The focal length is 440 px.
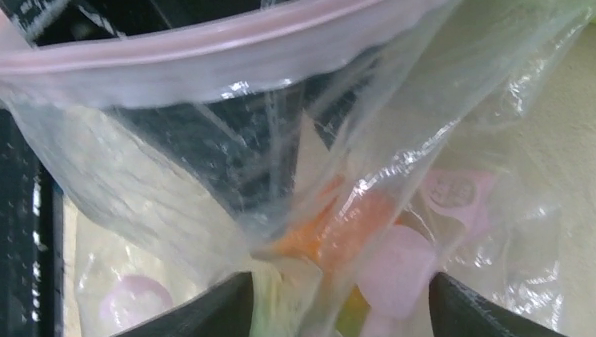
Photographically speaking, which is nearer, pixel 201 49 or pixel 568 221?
pixel 201 49

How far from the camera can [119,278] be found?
0.871 ft

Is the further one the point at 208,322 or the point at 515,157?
the point at 515,157

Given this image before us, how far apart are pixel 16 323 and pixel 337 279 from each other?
207 mm

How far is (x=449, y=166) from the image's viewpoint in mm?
207

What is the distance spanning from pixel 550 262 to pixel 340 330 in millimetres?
105

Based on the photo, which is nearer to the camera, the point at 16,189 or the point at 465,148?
the point at 465,148

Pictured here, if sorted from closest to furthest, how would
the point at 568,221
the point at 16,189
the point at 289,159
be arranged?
the point at 289,159
the point at 568,221
the point at 16,189

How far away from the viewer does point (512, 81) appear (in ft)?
0.654

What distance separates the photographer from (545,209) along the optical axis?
0.630 feet

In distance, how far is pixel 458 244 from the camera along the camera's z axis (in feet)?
0.668

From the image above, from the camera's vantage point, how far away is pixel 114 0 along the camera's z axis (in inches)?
3.70

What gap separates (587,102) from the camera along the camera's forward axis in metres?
0.189

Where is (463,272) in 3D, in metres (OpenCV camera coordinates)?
(0.080, 0.050, 0.202)

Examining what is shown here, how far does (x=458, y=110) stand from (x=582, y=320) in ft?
0.369

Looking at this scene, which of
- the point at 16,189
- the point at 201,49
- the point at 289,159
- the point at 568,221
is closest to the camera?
the point at 201,49

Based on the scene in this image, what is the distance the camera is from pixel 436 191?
0.685 ft

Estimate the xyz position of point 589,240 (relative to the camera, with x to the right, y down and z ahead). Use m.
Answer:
(0.134, 0.033, 0.185)

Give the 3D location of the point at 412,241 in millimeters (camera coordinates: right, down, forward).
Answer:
(56, 36, 208)

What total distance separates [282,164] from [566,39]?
0.162m

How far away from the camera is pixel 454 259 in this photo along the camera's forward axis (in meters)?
0.204

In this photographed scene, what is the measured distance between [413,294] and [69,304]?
206mm

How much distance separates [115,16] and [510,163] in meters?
0.176
